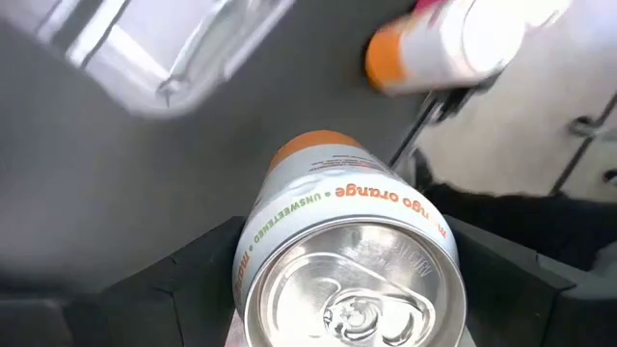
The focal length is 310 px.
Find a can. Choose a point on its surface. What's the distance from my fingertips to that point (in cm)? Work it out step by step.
Where the fingertips would meet: pixel (340, 231), depth ≈ 11.0 cm
Can: pixel (348, 280), depth ≈ 7.8 cm
Forward = object depth − fingertip depth = 7.8 − 11.0 = -3.2 cm
Right of the fingertips ≈ -0.1 cm
Down from the fingertips ≈ 0.7 cm
Total distance = √(forward² + right² + down²) = √((-3.2)² + (-0.1)² + 0.7²) = 3.3 cm
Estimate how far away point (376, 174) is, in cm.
8.3
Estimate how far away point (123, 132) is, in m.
0.25
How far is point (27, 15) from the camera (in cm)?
21.5
